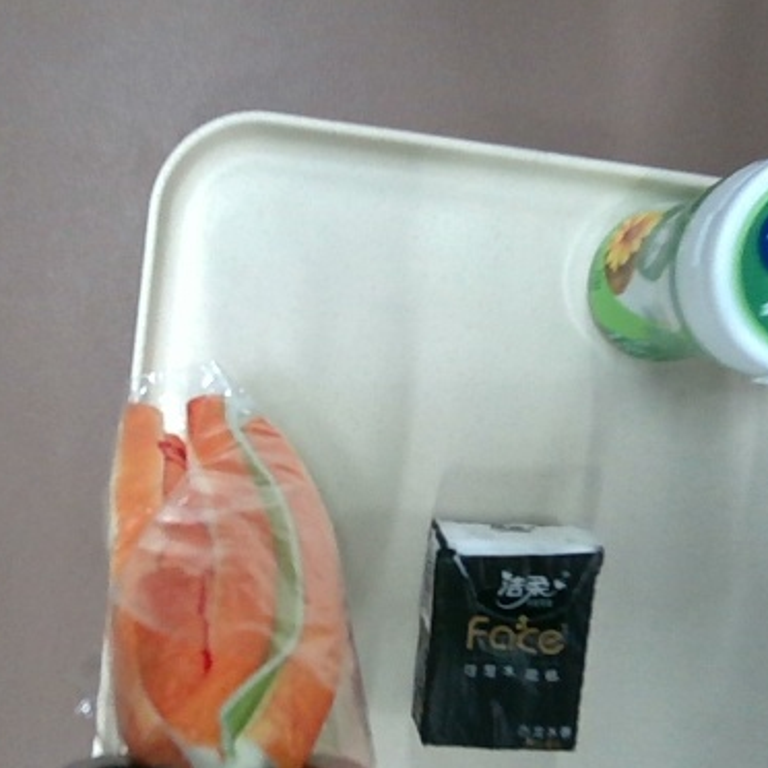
Estimate the black Face carton's real width, not how big it looks in the image.
=> Just about 5.3cm.
Compute the depth of the black Face carton in camera coordinates.
=> Roughly 25.2cm.
In this picture, how far from the camera is the tray?
=> I'd say 26.5cm.
